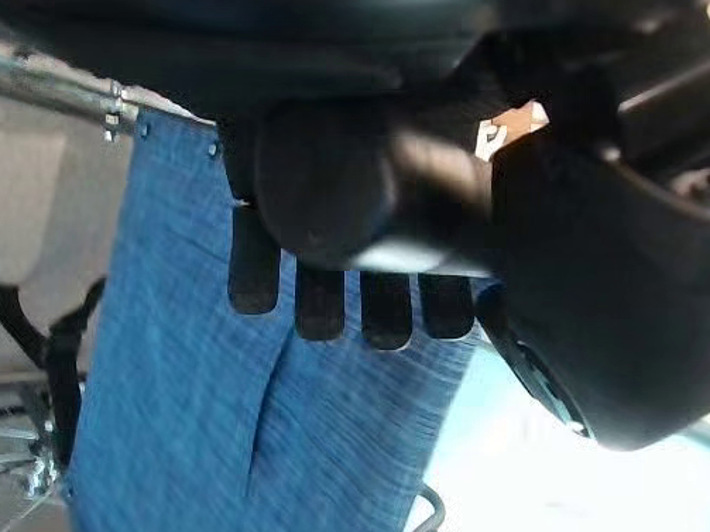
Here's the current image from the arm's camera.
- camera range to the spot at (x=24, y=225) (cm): 67.5
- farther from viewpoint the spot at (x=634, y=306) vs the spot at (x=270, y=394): spot at (x=270, y=394)
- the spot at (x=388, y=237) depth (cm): 6.1
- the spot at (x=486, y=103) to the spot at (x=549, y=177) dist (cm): 1.6
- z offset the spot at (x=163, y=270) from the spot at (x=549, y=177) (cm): 28.6
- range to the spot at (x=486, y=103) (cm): 7.0
